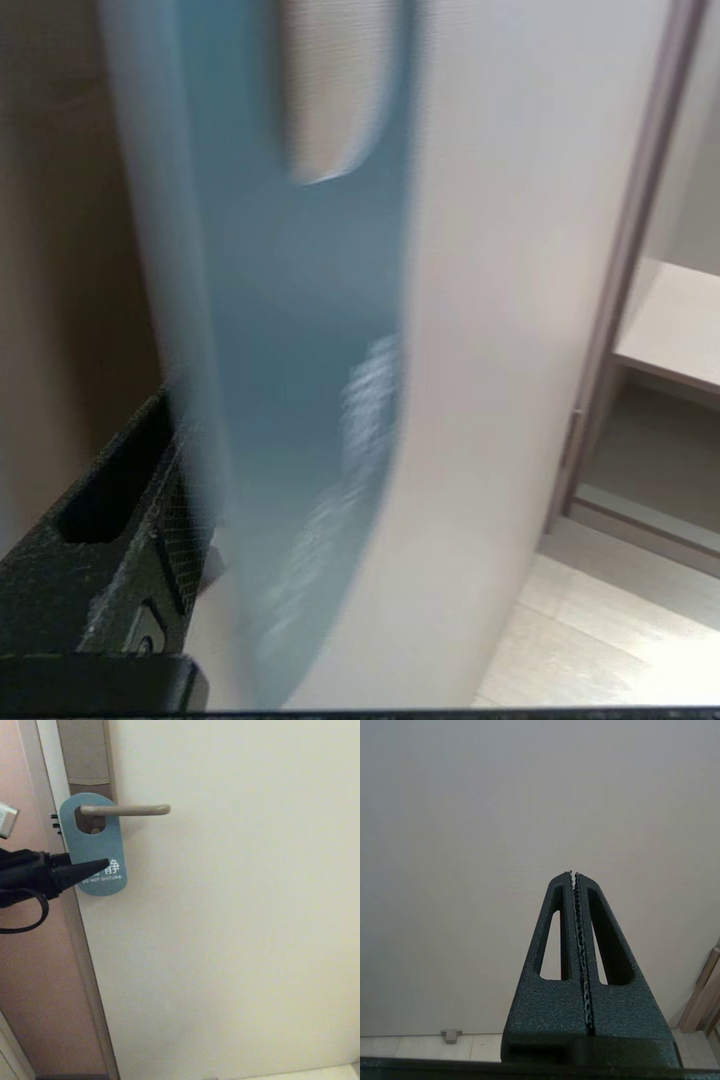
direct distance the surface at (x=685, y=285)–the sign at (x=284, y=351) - 52.4 inches
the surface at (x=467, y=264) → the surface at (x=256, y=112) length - 12.2 inches
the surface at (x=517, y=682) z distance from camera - 40.1 inches
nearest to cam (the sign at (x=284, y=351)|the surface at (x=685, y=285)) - the sign at (x=284, y=351)
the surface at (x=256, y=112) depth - 3.8 inches
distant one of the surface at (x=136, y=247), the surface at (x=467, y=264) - the surface at (x=467, y=264)
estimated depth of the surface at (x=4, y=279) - 4.5 inches
